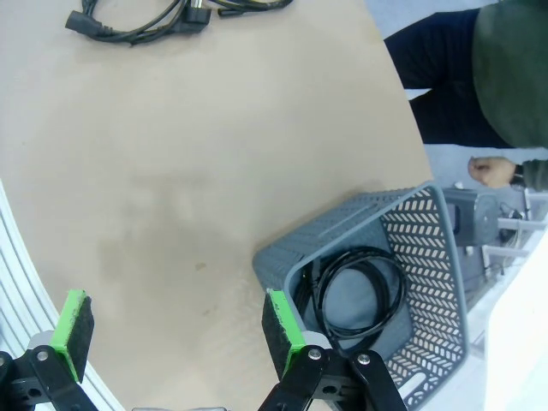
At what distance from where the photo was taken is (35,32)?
26.3 centimetres

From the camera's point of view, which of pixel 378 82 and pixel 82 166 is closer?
pixel 82 166

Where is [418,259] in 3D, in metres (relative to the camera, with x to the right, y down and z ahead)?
(0.209, 0.068, 0.414)

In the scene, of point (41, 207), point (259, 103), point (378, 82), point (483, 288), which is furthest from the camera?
point (483, 288)

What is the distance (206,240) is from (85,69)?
257 millimetres

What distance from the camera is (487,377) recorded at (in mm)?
621

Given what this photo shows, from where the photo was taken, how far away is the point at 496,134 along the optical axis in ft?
1.899

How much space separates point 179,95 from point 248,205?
155 millimetres

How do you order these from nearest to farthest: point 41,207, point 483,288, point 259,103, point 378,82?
1. point 41,207
2. point 259,103
3. point 378,82
4. point 483,288

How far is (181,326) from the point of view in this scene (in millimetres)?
344

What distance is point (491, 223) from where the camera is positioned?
1308 mm

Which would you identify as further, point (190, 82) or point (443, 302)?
point (443, 302)

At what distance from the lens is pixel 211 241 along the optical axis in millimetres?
354

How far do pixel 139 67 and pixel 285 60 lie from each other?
0.618 ft

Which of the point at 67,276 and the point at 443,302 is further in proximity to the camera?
the point at 443,302

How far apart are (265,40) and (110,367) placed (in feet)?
1.522

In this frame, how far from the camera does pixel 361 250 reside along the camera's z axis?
424mm

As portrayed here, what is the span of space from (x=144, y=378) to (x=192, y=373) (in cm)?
6.3

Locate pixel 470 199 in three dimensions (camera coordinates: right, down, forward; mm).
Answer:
(943, -61, 1284)

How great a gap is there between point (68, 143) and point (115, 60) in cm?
11.3

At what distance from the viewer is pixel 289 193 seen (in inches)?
15.19

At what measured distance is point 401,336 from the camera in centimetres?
48.1

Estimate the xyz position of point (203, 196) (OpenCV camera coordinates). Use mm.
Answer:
(-81, -18, 350)
